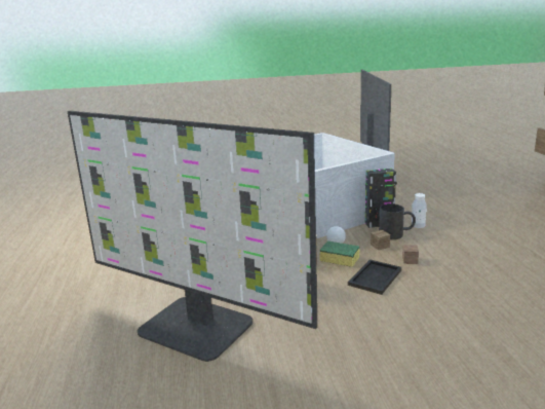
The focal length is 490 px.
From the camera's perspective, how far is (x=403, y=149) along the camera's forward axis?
245.8cm

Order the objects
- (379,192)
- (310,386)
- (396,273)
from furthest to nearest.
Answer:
1. (379,192)
2. (396,273)
3. (310,386)

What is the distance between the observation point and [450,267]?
1.307m

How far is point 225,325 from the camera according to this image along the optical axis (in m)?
1.101

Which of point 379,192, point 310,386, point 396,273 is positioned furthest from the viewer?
point 379,192

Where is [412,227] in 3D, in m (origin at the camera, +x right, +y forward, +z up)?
(0.433, 1.494, -0.072)

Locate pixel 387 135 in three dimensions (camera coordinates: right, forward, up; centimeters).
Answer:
(41.2, 171.8, 24.8)

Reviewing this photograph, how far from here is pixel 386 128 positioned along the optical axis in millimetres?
1728

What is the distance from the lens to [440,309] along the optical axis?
3.696 feet

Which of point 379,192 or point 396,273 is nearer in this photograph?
point 396,273

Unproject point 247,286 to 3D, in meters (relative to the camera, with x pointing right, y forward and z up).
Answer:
(-0.049, 0.981, -0.163)

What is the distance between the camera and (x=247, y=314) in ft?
3.720

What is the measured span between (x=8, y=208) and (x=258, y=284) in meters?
1.373

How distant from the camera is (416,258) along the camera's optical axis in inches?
52.32

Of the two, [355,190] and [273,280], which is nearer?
[273,280]

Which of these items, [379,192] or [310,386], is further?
[379,192]

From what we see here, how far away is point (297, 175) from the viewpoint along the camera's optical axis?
83.2cm

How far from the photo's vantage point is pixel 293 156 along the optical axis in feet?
2.703

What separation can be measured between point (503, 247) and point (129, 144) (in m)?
1.074

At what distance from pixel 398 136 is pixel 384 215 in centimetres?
138.5

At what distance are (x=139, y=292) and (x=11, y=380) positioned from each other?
35.3 cm

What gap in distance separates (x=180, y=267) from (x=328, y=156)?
38.60 inches

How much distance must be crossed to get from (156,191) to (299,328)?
0.432 metres
